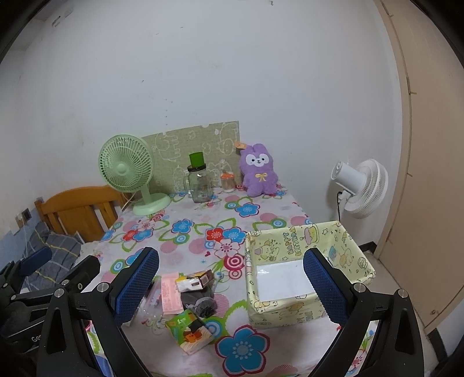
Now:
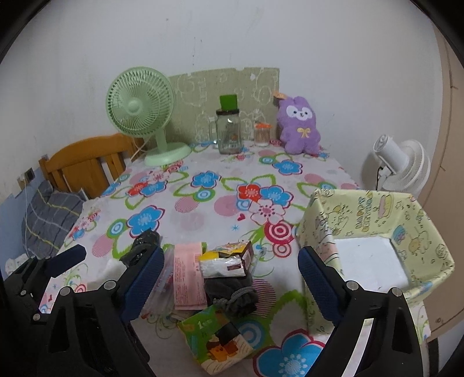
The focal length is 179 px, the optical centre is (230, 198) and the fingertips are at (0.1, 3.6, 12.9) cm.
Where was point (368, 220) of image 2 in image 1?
[298, 247]
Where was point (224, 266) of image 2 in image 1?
[190, 284]
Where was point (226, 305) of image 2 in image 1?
[194, 308]
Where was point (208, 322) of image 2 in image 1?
[183, 319]
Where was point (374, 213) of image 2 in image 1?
[302, 241]
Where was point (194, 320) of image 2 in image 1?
[175, 318]
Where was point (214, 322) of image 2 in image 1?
[187, 319]
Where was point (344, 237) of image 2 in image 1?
[282, 261]
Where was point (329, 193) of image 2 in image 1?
[257, 234]
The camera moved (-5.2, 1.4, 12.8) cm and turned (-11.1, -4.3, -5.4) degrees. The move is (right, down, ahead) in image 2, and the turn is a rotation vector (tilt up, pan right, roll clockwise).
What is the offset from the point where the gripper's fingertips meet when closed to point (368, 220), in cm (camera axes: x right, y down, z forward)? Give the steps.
In image 1: (298, 247)
Lens distortion: too large to triangulate
Estimated depth ≈ 20.8 cm
Right of the camera ≈ 20.7 cm
Down from the camera ≈ 3.2 cm
Offset = (right, down, depth) - fingertips = (20.7, 3.2, 20.8) - (0.1, 3.6, 12.9) = (20.6, -0.4, 7.9) cm
Between the fingers? no
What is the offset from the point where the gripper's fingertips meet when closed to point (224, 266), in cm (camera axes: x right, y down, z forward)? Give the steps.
In image 1: (190, 284)
Lens distortion: too large to triangulate
Estimated depth ≈ 17.2 cm
Right of the camera ≈ -0.6 cm
Down from the camera ≈ 6.9 cm
Offset = (right, down, depth) - fingertips = (-0.6, 6.9, 17.2) - (0.1, 3.6, 12.9) = (-0.7, 3.3, 4.3) cm
Between the fingers? no
